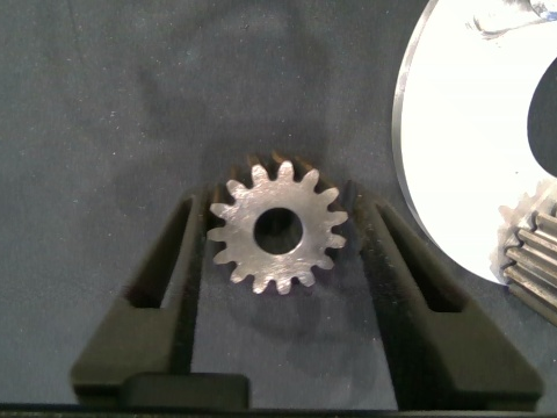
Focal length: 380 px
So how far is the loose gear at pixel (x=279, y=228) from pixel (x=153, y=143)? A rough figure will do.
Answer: 52 millimeters
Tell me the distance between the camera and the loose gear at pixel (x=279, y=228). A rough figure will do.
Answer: 133 millimeters
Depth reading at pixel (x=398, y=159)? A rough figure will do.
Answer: 136 millimeters
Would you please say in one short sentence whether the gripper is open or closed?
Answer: The gripper is open, with a gap between its fingers.
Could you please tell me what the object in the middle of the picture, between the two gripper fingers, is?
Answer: A small metal gear
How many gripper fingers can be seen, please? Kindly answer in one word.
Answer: Two
